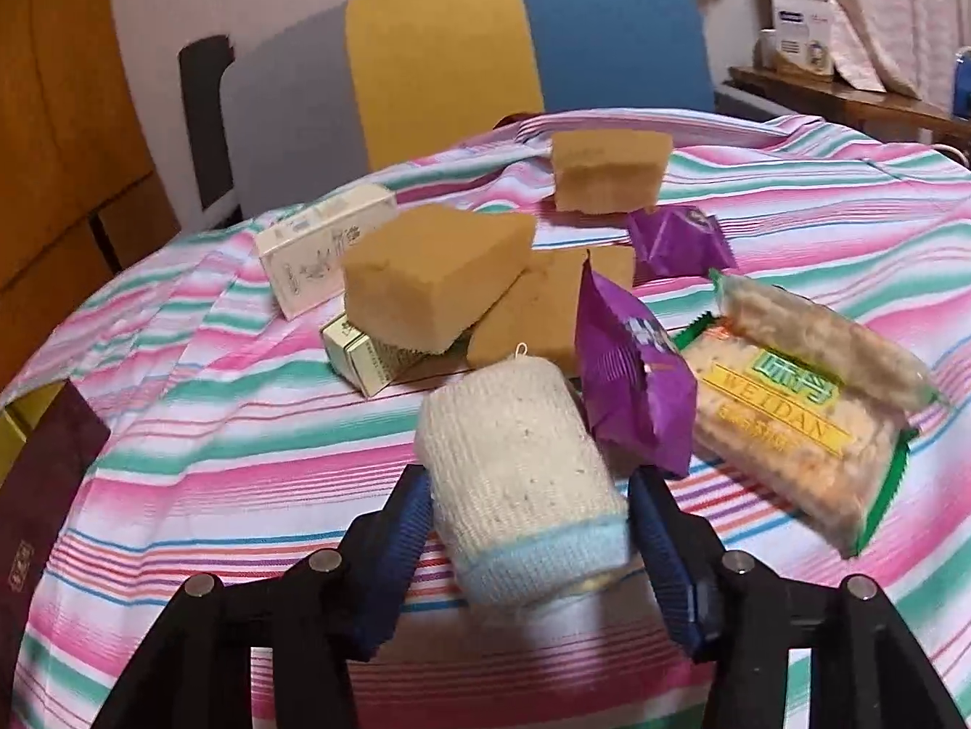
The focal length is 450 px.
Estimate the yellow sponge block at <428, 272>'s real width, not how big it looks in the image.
Somewhere near 6.9 cm.
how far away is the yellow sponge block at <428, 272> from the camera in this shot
Roughly 15.4 cm.
